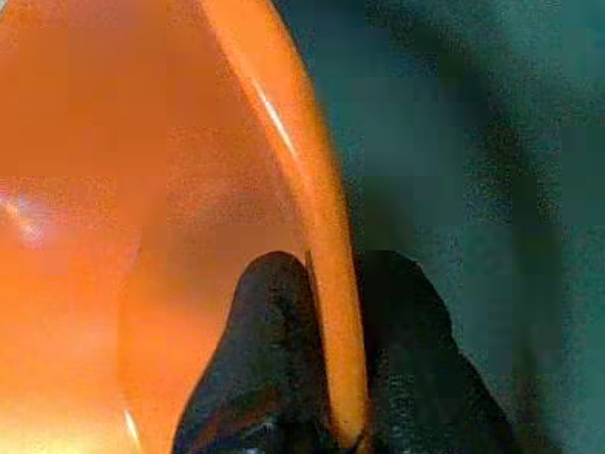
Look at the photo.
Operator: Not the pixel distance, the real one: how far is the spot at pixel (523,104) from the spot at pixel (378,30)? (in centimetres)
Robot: About 3.9 centimeters.
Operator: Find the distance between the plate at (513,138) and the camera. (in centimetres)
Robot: About 10.7 centimeters.
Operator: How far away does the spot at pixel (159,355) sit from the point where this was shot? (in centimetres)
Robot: About 17.6 centimeters.
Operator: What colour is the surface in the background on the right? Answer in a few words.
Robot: Dark teal green
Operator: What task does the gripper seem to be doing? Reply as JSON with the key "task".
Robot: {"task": "gripping a dish by its rim"}
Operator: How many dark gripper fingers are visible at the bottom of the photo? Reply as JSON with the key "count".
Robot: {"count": 2}
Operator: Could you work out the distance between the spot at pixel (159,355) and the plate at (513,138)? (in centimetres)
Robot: About 11.4 centimeters.
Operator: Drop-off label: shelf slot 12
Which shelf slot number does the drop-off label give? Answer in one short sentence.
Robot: The label gives shelf slot 12.
